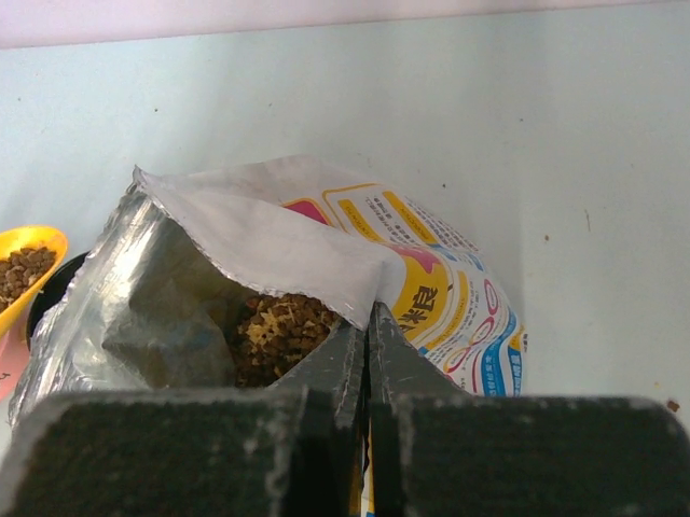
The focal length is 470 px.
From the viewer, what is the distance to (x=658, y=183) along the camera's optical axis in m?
0.450

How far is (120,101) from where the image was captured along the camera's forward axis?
0.660 meters

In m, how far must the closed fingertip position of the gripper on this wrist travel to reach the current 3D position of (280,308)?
0.178

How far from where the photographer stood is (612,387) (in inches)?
14.91

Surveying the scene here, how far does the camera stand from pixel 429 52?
591 mm

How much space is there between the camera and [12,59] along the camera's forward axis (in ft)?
2.465

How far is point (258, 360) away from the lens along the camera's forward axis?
306 mm

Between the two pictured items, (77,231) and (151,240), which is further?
(77,231)

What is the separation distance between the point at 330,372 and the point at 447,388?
0.023 m

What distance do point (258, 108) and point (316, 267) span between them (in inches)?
20.22

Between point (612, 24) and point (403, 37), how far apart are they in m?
0.260

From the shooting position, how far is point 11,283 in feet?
1.105

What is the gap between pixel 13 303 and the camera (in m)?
0.332

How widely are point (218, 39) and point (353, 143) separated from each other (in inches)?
11.73

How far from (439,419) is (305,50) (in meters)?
0.674

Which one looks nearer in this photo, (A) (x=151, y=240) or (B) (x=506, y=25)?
(A) (x=151, y=240)

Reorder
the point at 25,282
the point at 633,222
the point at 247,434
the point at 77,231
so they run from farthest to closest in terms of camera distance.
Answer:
the point at 77,231 → the point at 633,222 → the point at 25,282 → the point at 247,434

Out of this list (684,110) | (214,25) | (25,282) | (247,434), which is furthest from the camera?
(214,25)

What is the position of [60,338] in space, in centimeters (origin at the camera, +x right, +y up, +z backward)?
(-12.9, -3.7, -21.6)

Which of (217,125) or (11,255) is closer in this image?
(11,255)

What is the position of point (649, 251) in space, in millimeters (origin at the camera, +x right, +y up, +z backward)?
(289, 7, -422)

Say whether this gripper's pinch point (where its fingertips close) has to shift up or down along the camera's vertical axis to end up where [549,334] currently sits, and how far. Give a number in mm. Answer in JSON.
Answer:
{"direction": "down", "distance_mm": 51}

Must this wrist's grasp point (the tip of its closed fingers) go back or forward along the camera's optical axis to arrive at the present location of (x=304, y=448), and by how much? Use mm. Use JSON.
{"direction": "back", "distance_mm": 113}

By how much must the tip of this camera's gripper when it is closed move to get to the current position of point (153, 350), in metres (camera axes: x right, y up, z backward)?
(-0.103, -0.028, -0.087)

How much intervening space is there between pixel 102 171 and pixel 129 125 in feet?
0.250

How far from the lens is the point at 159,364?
241 millimetres

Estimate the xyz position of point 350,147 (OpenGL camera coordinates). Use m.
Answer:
(0.008, 0.131, -0.546)
